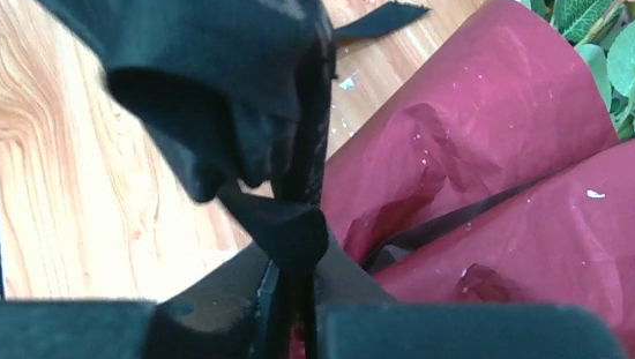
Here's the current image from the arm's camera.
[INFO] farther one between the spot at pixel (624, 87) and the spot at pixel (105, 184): spot at pixel (105, 184)
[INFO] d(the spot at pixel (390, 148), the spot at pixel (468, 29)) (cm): 7.4
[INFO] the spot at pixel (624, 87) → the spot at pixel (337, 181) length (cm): 14.5
